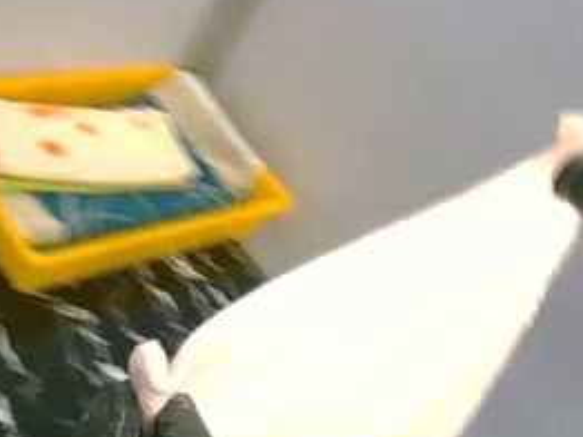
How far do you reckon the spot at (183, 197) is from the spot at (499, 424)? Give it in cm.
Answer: About 42.0 cm.
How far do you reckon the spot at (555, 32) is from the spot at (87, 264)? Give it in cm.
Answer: About 48.6 cm.
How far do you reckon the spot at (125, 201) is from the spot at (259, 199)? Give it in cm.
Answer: About 17.3 cm.
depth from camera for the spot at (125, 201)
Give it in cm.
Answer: About 92.9 cm.
